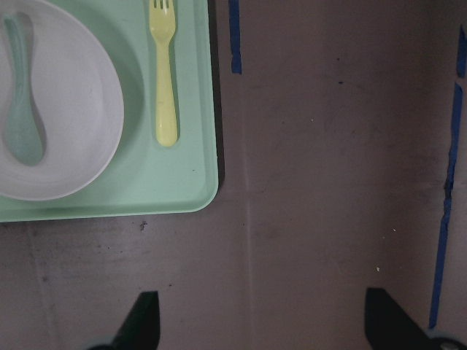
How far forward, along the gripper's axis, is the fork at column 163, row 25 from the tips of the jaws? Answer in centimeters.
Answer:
19.3 cm
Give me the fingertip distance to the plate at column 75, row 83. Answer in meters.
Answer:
0.296 m
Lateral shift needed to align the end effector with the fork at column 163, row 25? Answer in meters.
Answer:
left: 0.085 m
